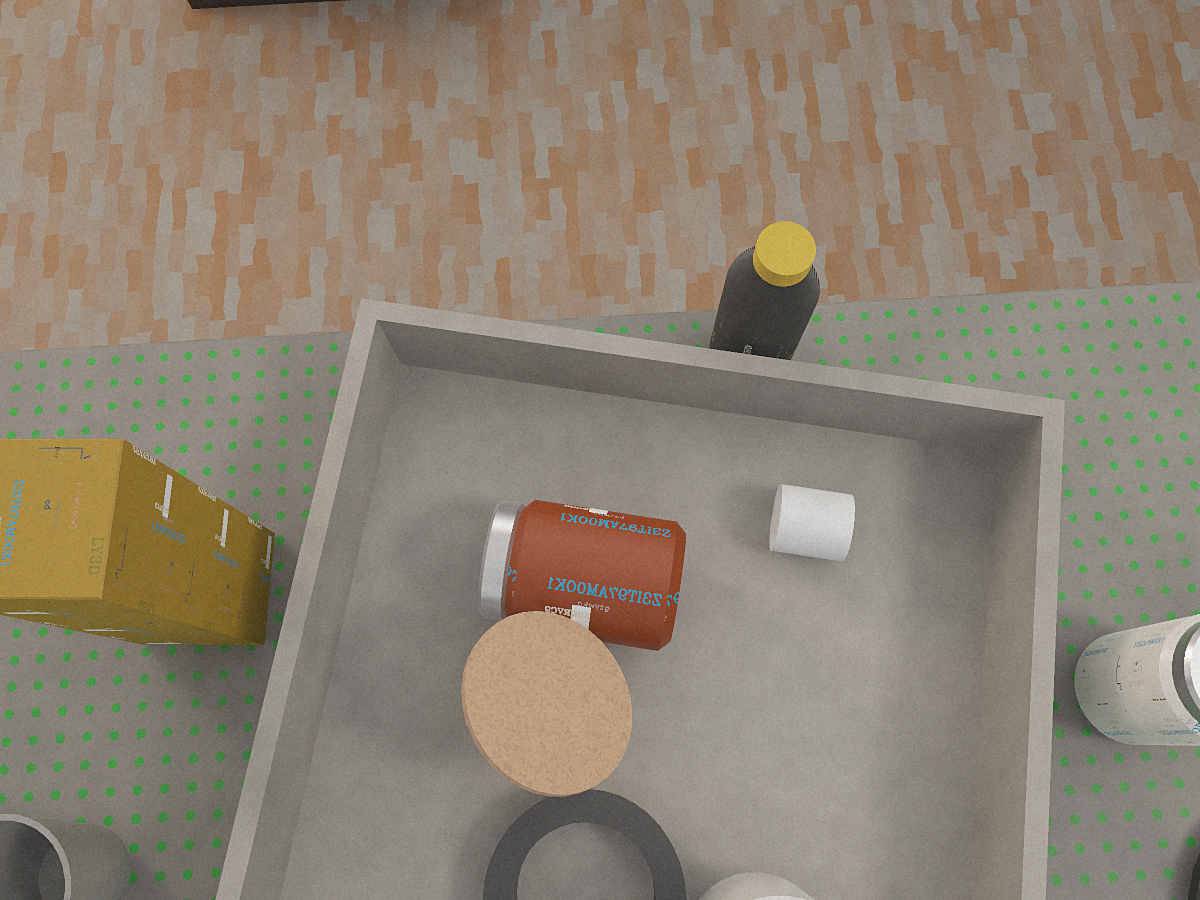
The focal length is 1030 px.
**How far does the bottle located at [769, 294] lie from the point of view of this shot? Give it in centimetres. Format: JSON**
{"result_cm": 53.4}

**How far does the box located at [126, 547] lie from the point of view of this shot? Give it in centimetres. Format: JSON**
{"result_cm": 43.6}

**How far does the cylinder located at [812, 522] lie from the point of view of this shot? Give it in centimetres. Format: JSON**
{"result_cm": 58.4}

**How far does the jar located at [585, 569] lie from the point of view of this shot? Give it in centimetres. Format: JSON**
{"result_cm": 54.5}

**How far does the point at [795, 897] lie from the point of view of this shot? Give it in centimetres. Format: JSON**
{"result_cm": 48.3}

**How far does the point at [1128, 882] lie from the point of view of this shot? Give it in centimetres. Format: JSON**
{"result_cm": 57.0}

